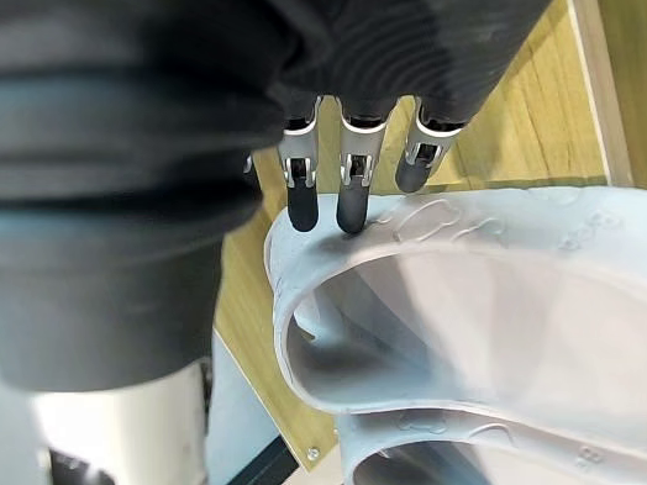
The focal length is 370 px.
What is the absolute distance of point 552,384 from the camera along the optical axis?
0.476 ft

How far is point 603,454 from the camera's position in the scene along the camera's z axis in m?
0.138

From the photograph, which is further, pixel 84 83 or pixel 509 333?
pixel 509 333

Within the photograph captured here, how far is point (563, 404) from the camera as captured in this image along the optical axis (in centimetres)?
14.2

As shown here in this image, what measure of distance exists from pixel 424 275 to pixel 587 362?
0.230 feet

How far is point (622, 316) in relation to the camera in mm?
127

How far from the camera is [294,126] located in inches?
4.44

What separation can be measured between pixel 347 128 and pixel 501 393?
125 millimetres

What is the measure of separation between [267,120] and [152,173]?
0.064 feet

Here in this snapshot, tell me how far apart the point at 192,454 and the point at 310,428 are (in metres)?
0.277

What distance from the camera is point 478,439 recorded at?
0.501 feet

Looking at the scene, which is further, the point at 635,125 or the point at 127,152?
the point at 635,125

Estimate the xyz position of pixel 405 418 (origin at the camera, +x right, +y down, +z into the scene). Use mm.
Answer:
(38, 83, 173)

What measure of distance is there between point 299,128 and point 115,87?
0.077m

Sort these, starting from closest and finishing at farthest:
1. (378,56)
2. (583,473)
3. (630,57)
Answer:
(378,56), (583,473), (630,57)

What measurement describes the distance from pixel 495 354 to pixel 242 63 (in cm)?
15.5

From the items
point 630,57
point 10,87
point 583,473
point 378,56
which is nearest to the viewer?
point 10,87

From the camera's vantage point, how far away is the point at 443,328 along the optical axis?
174 mm

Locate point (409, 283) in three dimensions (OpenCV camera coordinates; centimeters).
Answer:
(4.2, 2.0, 18.0)

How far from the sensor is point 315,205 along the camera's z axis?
6.52 inches

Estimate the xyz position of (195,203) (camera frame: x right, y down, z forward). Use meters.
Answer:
(-0.018, -0.006, 0.053)

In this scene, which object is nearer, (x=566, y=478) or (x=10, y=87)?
(x=10, y=87)

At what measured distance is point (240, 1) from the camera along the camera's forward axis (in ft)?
0.146
